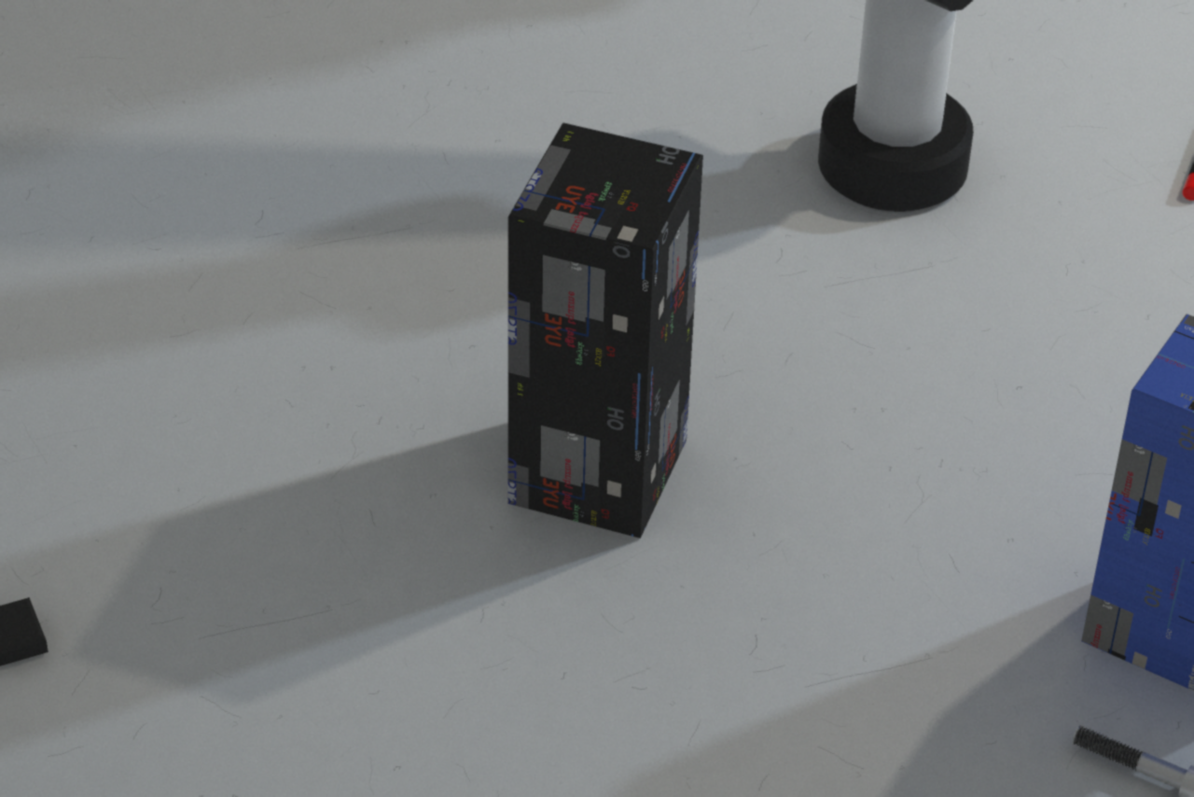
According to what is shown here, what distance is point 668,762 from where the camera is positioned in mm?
1332

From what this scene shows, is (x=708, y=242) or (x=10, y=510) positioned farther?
(x=708, y=242)

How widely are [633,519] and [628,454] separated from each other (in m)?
0.04

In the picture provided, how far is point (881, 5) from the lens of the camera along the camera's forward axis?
1555 mm

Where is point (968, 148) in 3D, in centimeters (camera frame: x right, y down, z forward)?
(20.6, -13.8, 161.9)

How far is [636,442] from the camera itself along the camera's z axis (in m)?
1.39

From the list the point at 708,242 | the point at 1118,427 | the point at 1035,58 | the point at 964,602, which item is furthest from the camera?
the point at 1035,58

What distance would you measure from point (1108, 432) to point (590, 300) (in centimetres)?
31.4

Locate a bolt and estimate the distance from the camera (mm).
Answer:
[1137,760], 1325 mm

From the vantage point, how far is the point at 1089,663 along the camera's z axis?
4.534 ft

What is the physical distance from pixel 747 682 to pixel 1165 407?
0.783 ft

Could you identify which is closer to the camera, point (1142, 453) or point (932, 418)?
point (1142, 453)

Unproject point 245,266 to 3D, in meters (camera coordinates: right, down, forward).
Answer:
(-0.190, -0.071, 1.578)

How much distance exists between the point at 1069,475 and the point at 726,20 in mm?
416

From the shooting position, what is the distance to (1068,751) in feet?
4.40

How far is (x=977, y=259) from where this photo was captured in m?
1.59

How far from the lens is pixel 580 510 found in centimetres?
143.5

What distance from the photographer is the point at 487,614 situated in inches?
54.97
